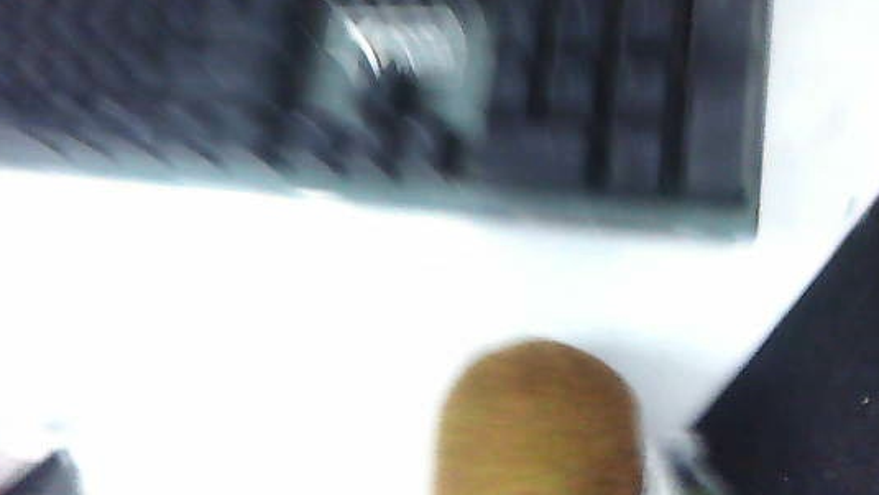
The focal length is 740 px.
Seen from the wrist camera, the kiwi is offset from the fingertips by 1.3 in to the right.
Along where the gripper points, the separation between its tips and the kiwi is 2.0 in.
